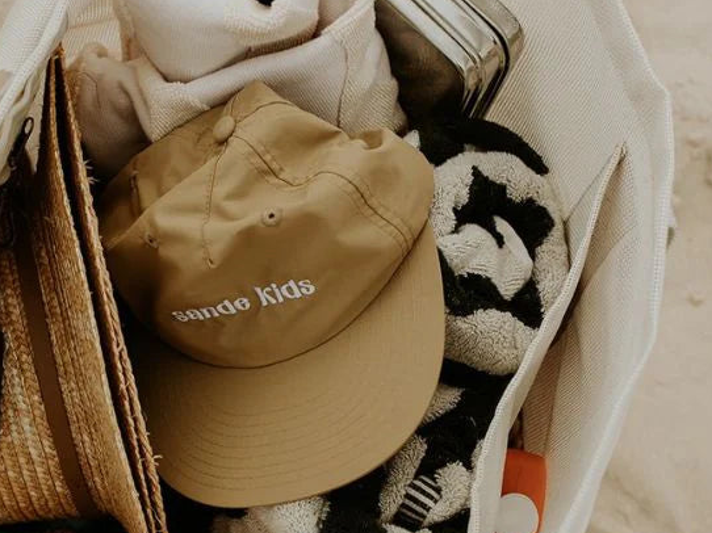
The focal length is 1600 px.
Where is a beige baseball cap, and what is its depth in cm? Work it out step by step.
Position in the image: (276, 299)
Opposite edges: (260, 83), (288, 500)
Apparent size = √((288 - 260)² + (500 - 83)²) = 418 px
Actual size ≈ 22.6 cm
Distance from the camera = focal length × actual size / apparent size = 1600 × 22.6 / 418 = 86.5 cm
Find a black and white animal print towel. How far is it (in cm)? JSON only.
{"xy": [469, 391], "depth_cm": 92.3}
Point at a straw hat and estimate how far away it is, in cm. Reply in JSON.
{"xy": [41, 361], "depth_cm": 86.1}
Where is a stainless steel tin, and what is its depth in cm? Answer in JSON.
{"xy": [436, 24], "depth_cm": 92.6}
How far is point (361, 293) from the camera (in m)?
0.861
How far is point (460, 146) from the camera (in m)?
0.943
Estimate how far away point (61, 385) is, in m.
0.863
